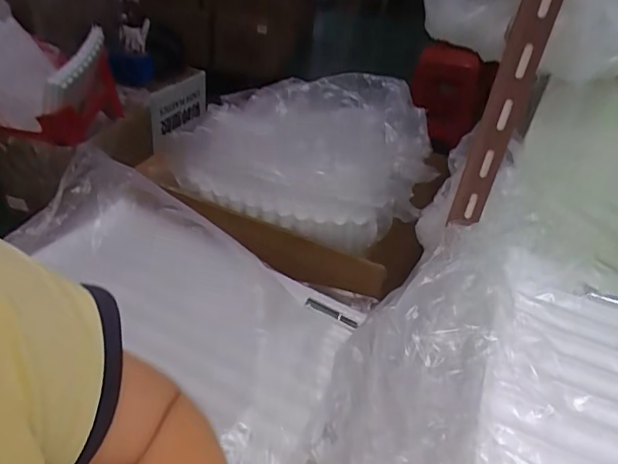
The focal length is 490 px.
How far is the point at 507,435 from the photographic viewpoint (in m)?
0.319

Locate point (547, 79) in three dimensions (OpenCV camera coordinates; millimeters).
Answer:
(224, -143, 462)

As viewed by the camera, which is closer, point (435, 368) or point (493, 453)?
point (493, 453)

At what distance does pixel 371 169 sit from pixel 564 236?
319 mm

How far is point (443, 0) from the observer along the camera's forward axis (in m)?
0.441

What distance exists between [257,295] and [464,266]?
0.250 meters

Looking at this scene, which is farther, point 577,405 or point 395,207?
point 395,207

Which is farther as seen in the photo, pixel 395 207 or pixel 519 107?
pixel 395 207

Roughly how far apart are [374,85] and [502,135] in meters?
0.427

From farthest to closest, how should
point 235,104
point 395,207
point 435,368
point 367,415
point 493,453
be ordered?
point 235,104 → point 395,207 → point 435,368 → point 367,415 → point 493,453

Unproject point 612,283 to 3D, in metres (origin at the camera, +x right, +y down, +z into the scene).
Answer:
(0.282, 0.048, 0.458)

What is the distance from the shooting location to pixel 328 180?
69.1cm

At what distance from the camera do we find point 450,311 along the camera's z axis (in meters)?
0.393

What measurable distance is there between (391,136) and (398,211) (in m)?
0.123

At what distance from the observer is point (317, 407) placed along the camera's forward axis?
1.698 feet

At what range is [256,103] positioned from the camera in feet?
2.733

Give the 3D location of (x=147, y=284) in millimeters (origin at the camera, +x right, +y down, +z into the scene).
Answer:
(-198, 64, 604)

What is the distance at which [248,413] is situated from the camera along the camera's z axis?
0.491 metres

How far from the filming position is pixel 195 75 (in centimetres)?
205.0

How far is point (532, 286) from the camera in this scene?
1.509 ft

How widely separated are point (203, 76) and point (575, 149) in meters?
1.774

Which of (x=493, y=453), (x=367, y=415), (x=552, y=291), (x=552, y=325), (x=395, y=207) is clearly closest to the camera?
(x=493, y=453)

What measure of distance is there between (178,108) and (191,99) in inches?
2.91
